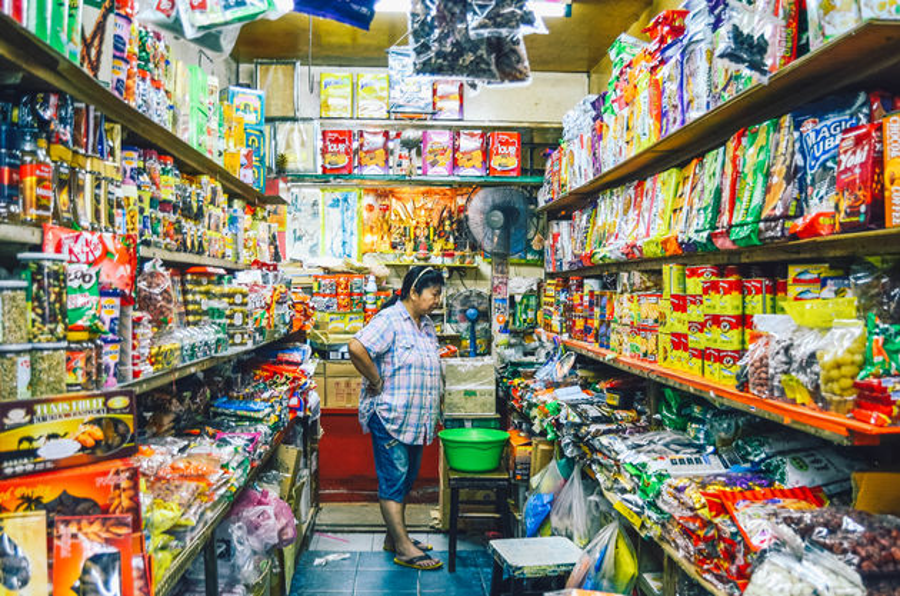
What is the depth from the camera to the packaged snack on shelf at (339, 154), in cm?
582.8
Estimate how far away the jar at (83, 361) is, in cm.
168.6
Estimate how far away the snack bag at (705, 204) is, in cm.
241.2
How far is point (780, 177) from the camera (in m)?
1.938
